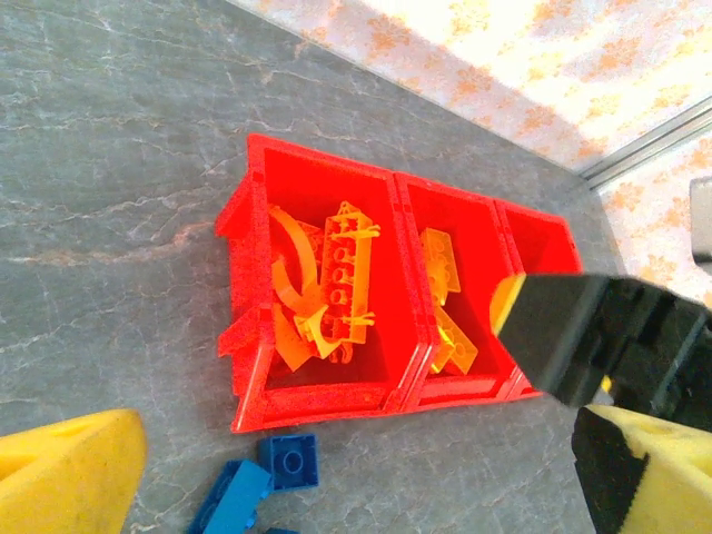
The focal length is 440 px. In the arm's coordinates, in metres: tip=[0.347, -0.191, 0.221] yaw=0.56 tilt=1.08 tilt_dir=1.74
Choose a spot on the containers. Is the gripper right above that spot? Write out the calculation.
Containers: pixel (323, 156)
Going straight down, the gripper lands at: (148, 477)
Error right in the image: about 0.058 m
Error up in the image: about 0.203 m
Image right, in the arm's axes = (cos(yaw), sin(yaw)) = (cos(0.56), sin(0.56)) = (0.847, 0.531)
Image up, in the arm's axes = (-sin(yaw), cos(yaw)) = (-0.531, 0.847)
Move = error right * image right + error up * image up = 0.058 * (0.847, 0.531) + 0.203 * (-0.531, 0.847) = (-0.059, 0.203) m
New position = tip + move = (0.347, -0.191) + (-0.059, 0.203) = (0.288, 0.012) m
Length of the move = sqrt((-0.059)^2 + 0.203^2) = 0.211 m
Lined up (within 0.02 m)? 0.211 >= 0.02, so no
